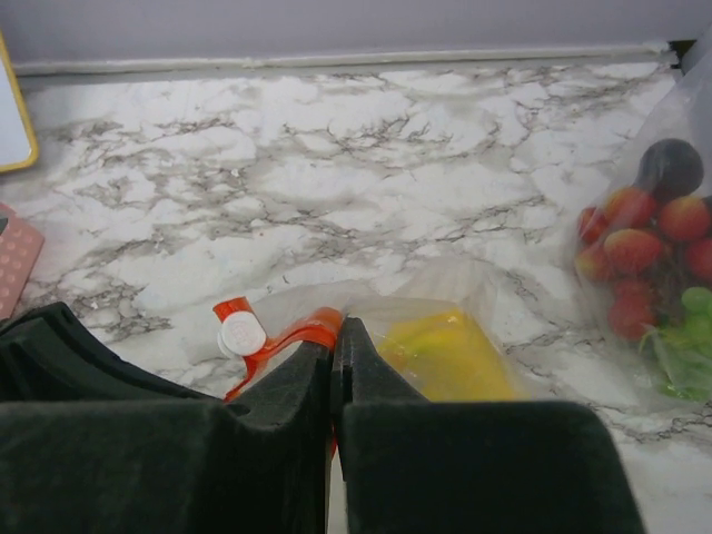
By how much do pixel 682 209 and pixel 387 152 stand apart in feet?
0.933

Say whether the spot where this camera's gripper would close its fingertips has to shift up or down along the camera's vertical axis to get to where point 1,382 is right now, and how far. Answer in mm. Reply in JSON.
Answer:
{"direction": "down", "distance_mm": 25}

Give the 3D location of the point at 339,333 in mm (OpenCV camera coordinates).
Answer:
(-5, 18, 123)

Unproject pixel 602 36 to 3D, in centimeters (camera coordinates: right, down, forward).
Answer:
(30.1, -28.7, 53.3)

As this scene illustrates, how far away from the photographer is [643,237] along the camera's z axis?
35.6 cm

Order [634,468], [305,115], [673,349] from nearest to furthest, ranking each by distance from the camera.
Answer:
1. [673,349]
2. [634,468]
3. [305,115]

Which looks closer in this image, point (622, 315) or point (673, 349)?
point (673, 349)

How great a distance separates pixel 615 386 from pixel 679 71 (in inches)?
15.50

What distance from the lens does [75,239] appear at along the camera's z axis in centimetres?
48.2

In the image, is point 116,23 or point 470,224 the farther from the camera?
point 116,23

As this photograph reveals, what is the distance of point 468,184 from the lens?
475 millimetres

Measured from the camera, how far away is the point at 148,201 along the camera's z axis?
49.4 cm

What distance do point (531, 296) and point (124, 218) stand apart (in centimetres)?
44.3

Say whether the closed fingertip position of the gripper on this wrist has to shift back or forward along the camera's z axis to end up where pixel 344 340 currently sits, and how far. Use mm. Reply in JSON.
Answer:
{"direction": "back", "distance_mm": 34}

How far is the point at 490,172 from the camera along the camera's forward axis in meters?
0.478

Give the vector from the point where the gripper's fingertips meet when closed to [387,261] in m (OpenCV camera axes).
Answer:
(0.037, -0.025, 0.298)

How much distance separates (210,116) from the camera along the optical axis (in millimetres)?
535

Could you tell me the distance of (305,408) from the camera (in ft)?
0.244

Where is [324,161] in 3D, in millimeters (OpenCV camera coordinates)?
(-38, -122, 498)

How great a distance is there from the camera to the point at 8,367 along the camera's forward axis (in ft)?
0.556

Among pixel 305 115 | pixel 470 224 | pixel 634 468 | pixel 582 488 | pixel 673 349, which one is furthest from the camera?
pixel 305 115

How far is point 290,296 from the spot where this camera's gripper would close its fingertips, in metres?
0.297

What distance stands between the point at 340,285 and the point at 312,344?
0.329 m

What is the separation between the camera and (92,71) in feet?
1.900

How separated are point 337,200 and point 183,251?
0.175 meters

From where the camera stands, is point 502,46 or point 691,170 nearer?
point 691,170

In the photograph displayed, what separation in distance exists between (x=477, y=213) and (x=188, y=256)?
0.310m
